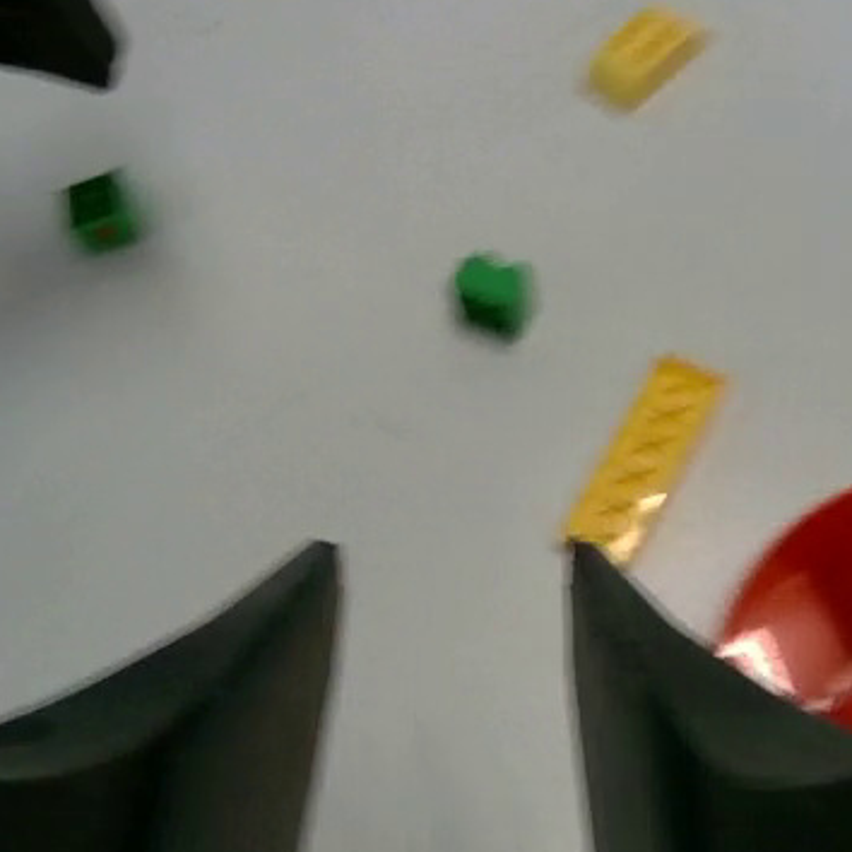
> The yellow brick @ (648, 58) vs. the yellow plate @ (643, 456): which is closer to the gripper fingertips?
The yellow plate
> In the frame, is the yellow plate @ (643, 456) to the right or to the left of the green brick @ (494, 294)?
Right
> Ignoring horizontal offset, is the yellow plate @ (643, 456) down or up from the green brick @ (494, 294) in the frame?
Down
> Would a 50 cm advance of the gripper push its fingertips past the spot where they're even with the green brick @ (494, 294)?
Yes
